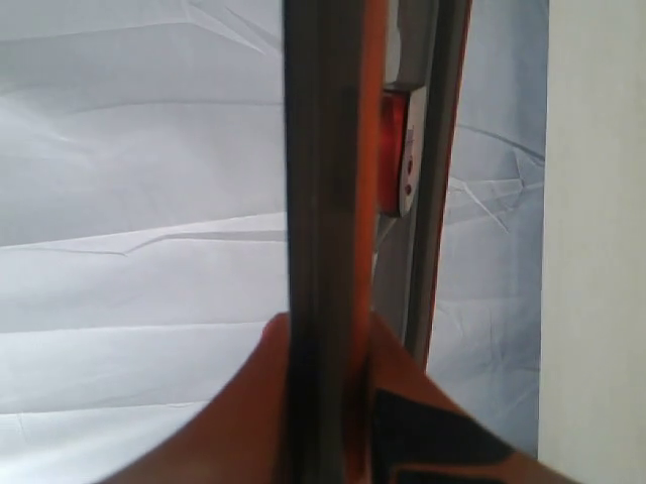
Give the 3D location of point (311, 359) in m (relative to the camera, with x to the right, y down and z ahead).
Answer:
(-0.002, 0.023, 0.082)

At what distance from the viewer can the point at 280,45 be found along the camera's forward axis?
23.59 inches

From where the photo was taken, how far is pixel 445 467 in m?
0.061

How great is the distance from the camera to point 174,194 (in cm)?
63.2

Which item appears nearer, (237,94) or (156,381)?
(237,94)

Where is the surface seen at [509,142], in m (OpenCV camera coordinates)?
(0.234, -0.096, 0.625)

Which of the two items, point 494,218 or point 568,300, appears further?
point 494,218

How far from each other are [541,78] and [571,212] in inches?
7.59

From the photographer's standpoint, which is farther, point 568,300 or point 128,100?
point 128,100

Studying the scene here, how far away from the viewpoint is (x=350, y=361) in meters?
0.083

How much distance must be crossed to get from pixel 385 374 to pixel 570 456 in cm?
55.9

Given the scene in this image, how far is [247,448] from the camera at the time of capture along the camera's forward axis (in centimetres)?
6.6

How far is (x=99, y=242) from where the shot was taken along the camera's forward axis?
2.112 ft

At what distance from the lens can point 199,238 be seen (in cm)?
64.5

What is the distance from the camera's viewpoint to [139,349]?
0.673 metres

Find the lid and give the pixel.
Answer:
(323, 202)

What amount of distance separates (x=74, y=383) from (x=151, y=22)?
1.586ft

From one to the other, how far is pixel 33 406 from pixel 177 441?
75.7 centimetres
